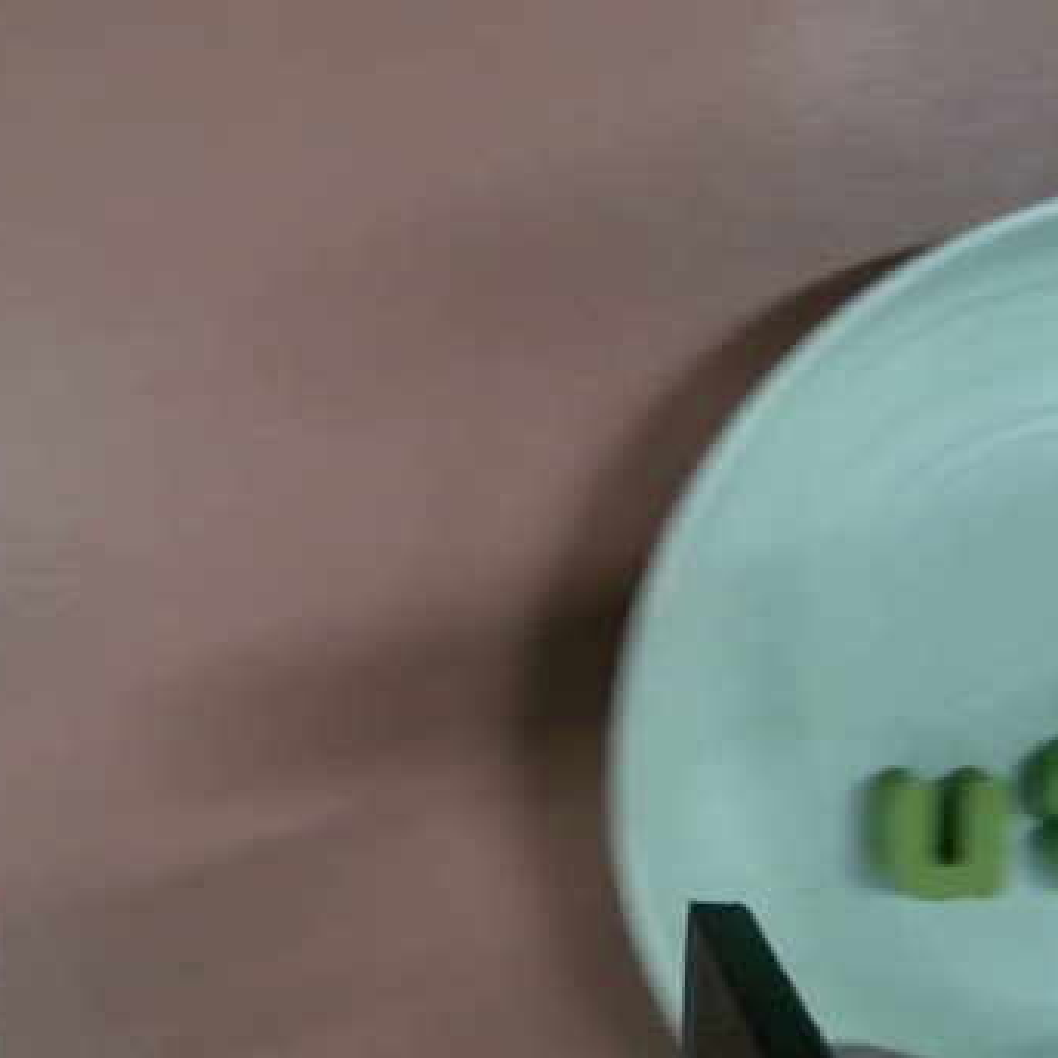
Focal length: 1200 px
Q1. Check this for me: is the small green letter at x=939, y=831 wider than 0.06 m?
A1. No.

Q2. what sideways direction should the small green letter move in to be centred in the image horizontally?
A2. left

